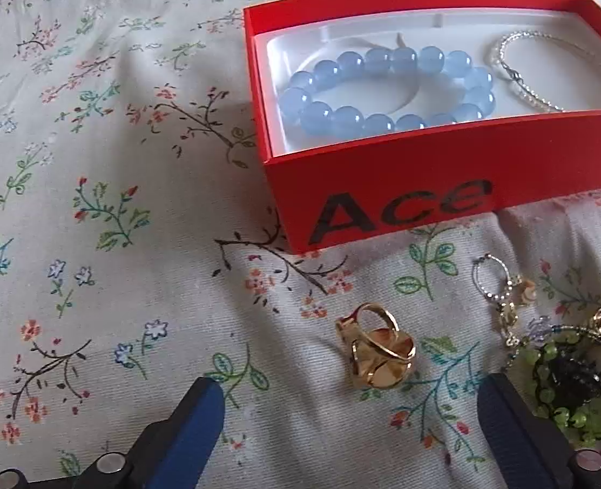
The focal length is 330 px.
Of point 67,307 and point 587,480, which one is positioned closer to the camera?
point 587,480

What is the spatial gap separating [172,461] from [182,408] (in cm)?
1.9

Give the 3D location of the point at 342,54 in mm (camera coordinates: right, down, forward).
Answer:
(15, -77, 148)

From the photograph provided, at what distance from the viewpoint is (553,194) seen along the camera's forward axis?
147 mm

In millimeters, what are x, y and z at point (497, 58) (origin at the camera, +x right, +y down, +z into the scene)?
(84, -84, 147)

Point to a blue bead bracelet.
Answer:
[387,91]

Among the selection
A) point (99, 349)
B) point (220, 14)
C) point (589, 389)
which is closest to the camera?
point (589, 389)

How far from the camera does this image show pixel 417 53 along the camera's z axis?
0.153 metres

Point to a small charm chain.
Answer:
(502, 298)

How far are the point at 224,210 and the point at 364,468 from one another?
0.360 feet

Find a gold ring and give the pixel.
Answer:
[378,353]

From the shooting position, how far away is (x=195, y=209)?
0.530ft

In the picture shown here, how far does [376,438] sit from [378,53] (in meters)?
0.144

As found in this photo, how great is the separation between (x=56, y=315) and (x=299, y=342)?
0.103 m

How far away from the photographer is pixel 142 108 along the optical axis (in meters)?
0.193

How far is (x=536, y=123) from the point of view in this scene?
104 millimetres

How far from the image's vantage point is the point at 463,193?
0.447 feet

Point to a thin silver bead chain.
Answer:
(541, 77)

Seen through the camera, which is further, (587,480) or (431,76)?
(431,76)

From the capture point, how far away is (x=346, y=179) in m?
0.118

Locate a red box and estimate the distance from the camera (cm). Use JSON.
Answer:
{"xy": [461, 174], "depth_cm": 12.4}

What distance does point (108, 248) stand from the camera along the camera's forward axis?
0.157 metres
